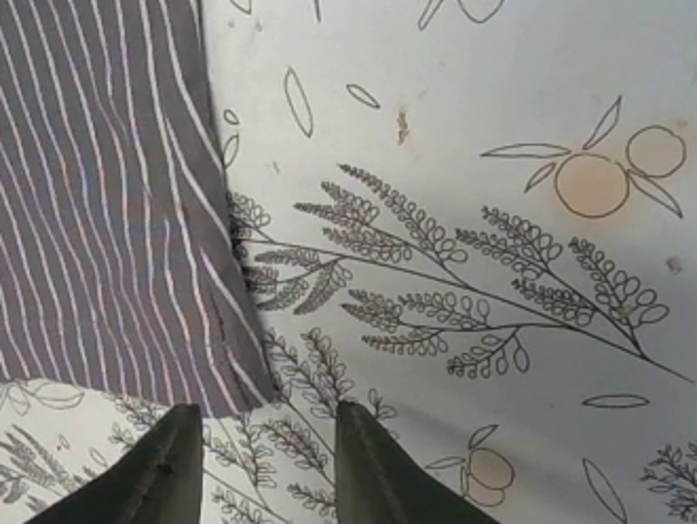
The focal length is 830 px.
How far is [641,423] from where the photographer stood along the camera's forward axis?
0.484 ft

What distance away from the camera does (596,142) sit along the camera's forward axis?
0.136 metres

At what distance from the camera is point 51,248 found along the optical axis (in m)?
0.205

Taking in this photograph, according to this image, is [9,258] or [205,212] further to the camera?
[9,258]

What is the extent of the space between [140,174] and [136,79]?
2.0 centimetres

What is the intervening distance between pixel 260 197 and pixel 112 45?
1.81 inches

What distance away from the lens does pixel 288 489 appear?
0.192 m

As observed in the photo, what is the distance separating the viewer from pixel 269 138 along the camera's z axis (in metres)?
0.165

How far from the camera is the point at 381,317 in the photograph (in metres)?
0.165

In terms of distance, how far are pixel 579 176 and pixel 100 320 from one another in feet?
0.398

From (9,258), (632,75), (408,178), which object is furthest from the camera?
(9,258)

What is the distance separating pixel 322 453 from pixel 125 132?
83 millimetres

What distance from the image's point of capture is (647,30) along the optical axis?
12.8cm

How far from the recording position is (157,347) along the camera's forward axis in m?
0.193

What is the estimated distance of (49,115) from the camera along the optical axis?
0.627 ft

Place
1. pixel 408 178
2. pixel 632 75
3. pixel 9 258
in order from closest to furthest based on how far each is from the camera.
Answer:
pixel 632 75 < pixel 408 178 < pixel 9 258

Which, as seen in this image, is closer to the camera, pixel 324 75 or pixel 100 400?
pixel 324 75

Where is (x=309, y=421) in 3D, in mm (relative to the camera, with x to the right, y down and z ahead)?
(-9, 36, 183)

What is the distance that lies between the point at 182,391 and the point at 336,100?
8.1 cm

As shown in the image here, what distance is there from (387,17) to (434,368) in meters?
0.066

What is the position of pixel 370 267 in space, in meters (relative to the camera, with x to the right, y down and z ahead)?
(0.004, 0.001, 0.163)

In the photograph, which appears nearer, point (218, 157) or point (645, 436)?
point (645, 436)

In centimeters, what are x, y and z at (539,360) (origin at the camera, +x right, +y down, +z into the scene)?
(3.4, 1.8, 15.3)
